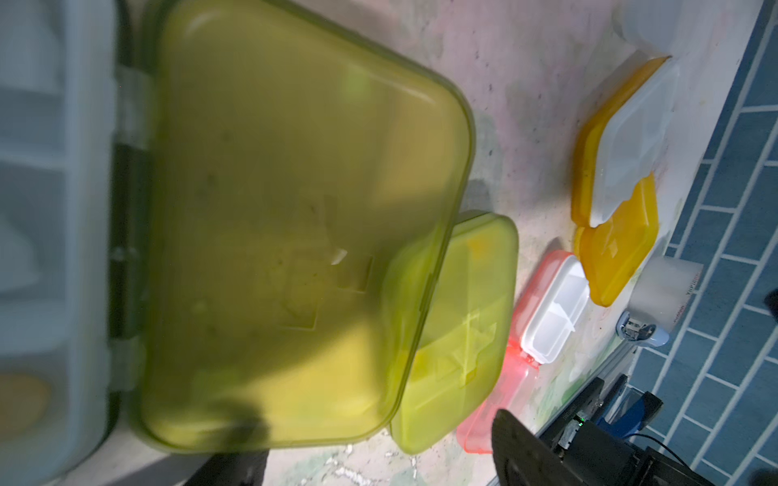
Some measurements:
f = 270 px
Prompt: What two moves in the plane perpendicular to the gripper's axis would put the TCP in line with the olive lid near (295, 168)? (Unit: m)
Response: left by 0.023, up by 0.075

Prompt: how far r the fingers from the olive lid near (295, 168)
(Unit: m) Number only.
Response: 0.080

